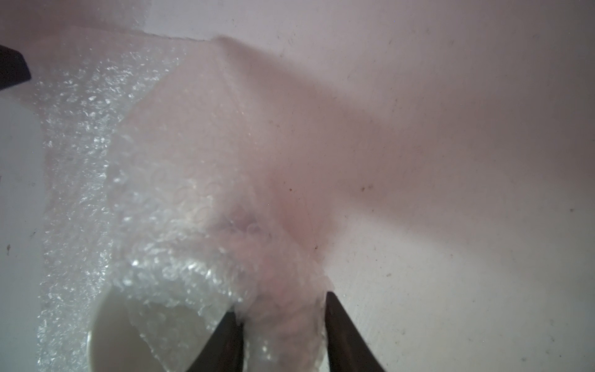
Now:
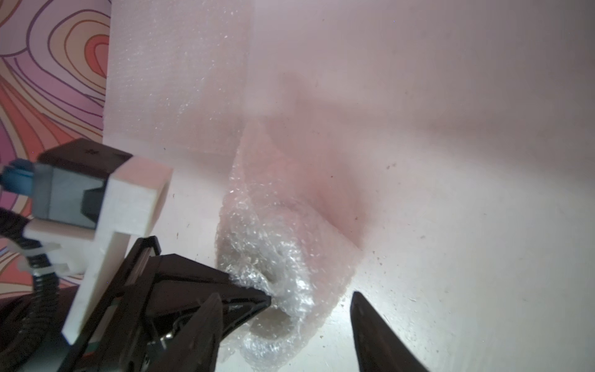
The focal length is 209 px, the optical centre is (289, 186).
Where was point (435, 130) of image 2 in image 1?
[421, 153]
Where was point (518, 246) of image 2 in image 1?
[474, 289]
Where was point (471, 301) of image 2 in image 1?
[425, 342]
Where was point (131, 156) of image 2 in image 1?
moved
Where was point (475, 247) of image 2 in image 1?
[437, 288]
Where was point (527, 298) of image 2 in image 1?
[472, 337]
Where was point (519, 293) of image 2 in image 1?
[466, 333]
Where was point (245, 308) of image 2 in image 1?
moved
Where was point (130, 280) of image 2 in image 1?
out of view
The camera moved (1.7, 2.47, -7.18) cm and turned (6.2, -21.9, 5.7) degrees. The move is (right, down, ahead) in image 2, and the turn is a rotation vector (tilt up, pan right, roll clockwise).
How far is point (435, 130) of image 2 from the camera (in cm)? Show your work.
In image 1: (421, 153)
Lens distortion: small
Without the rotation = (421, 153) rotated by (-6.2, 21.9, -5.7) degrees = (568, 144)
Disparity in x = 568 - 435 = 133 px
Pixels from centre = 568 - 289 = 279 px
Depth = (focal length * move right - pixels from centre * move ahead) / disparity = (209 * 1.7 - 279 * (-7.18)) / 133 = (355.3 - (-2003.22)) / 133 = 2358.52 / 133 = 17.7 cm
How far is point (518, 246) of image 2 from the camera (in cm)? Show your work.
In image 1: (474, 289)
Lens distortion: small
Without the rotation = (474, 289) rotated by (-6.2, 21.9, -5.7) degrees = (768, 369)
Disparity in x = 768 - 518 = 250 px
Pixels from centre = 768 - 289 = 479 px
Depth = (focal length * move right - pixels from centre * move ahead) / disparity = (209 * 1.7 - 479 * (-7.18)) / 250 = (355.3 - (-3439.22)) / 250 = 3794.52 / 250 = 15.2 cm
